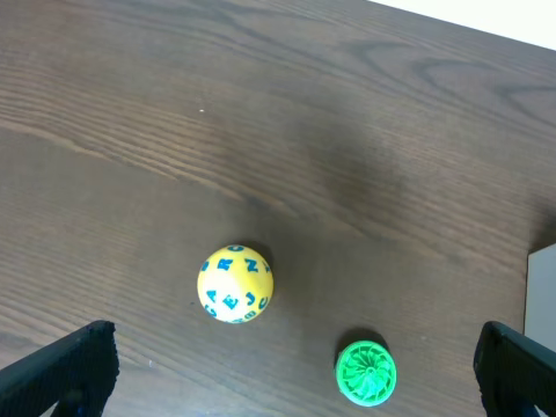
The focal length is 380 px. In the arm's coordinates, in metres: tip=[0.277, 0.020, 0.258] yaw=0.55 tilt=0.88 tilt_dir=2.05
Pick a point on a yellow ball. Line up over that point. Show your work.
Yellow ball: at (235, 277)
Going straight down, the gripper lands at: (265, 366)
Gap right in the picture ≈ -0.027 m
Gap up in the picture ≈ 0.066 m
Picture right, in the arm's axes = (cos(yaw), sin(yaw)) = (cos(0.55), sin(0.55)) = (0.853, 0.523)
Picture up, in the arm's axes = (-sin(yaw), cos(yaw)) = (-0.523, 0.853)
Move = gap right × picture right + gap up × picture up = -0.027 × (0.853, 0.523) + 0.066 × (-0.523, 0.853) = (-0.058, 0.042) m
New position = tip + move = (0.277, 0.020) + (-0.058, 0.042) = (0.219, 0.062) m
Length of the move = √((-0.058)² + 0.042²) = 0.072 m
Lined up before the move (within 0.02 m)? 0.072 ≥ 0.02, so no
